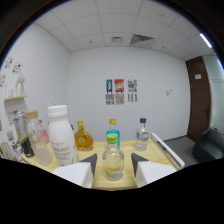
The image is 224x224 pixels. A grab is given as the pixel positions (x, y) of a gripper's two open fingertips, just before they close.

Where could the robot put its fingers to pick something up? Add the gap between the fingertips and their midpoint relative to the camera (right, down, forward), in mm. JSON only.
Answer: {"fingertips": [[96, 151], [128, 153]], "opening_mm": 55, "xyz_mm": [0, 65, 132]}

